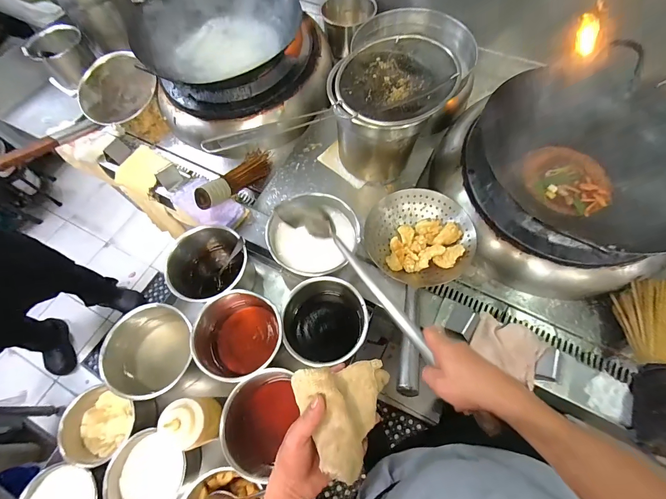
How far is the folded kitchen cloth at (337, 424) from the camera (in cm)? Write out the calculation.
Edges: (349, 364), (349, 485)
Actual size: about 15.6 cm
Apparent size = 485 - 364 = 121 px
Focal length: about 310 px
Depth = focal length * actual size / apparent size = 310 * 15.6 / 121 = 40.0 cm
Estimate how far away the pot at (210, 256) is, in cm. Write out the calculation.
Edges: (164, 271), (256, 271)
Actual size: about 19.1 cm
Apparent size = 256 - 164 = 92 px
Depth = focal length * actual size / apparent size = 310 * 19.1 / 92 = 64.4 cm
